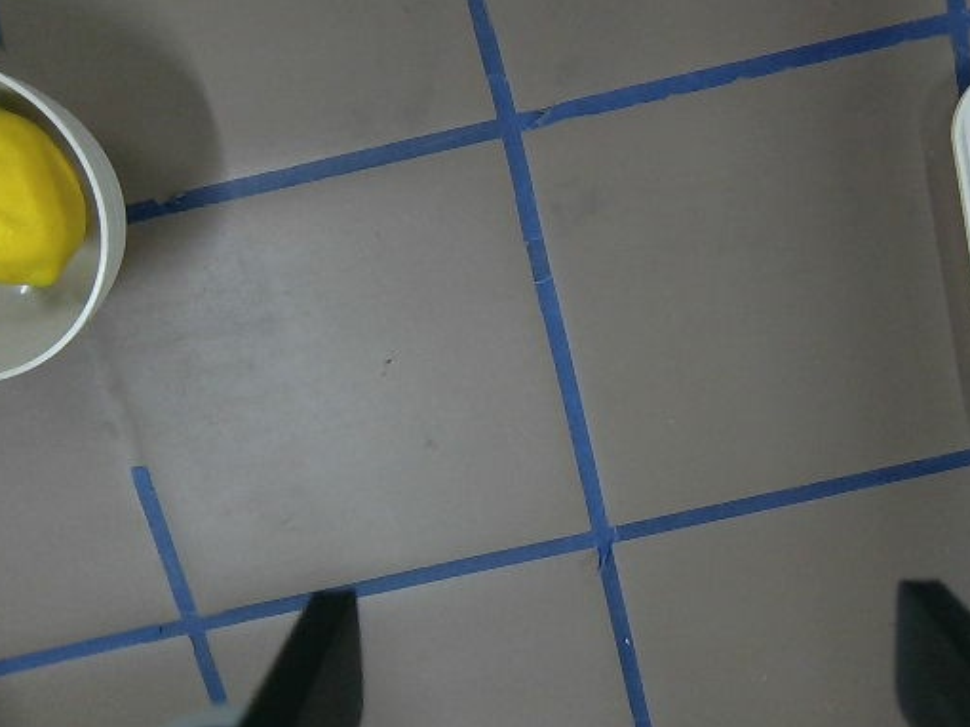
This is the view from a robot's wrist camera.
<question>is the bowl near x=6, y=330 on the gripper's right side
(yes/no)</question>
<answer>no</answer>
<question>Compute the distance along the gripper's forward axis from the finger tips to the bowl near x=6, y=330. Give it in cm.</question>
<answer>29.3 centimetres</answer>
